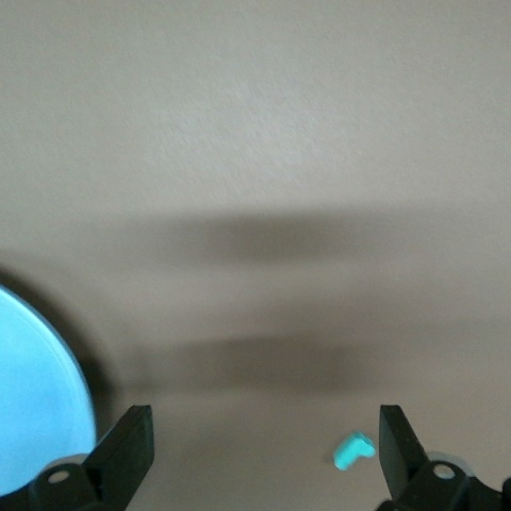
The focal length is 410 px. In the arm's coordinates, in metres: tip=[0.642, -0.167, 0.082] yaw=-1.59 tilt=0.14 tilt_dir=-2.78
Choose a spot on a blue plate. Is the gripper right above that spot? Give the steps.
Blue plate: at (20, 409)
Spot straight below the gripper: (268, 331)
Gap right in the picture ≈ -0.148 m
Gap up in the picture ≈ -0.040 m
Picture right, in the arm's axes = (cos(yaw), sin(yaw)) = (cos(-1.59), sin(-1.59)) = (-0.019, -1.000)
Picture up, in the arm's axes = (-sin(yaw), cos(yaw)) = (1.000, -0.019)
Move = gap right · picture right + gap up · picture up = -0.148 · (-0.019, -1.000) + (-0.040) · (1.000, -0.019) = (-0.037, 0.149) m
Goal = tip + move = (0.642, -0.167) + (-0.037, 0.149) = (0.605, -0.018) m
Distance to move = √((-0.037)² + 0.149²) = 0.154 m
Lined up (within 0.02 m)? 0.154 ≥ 0.02, so no
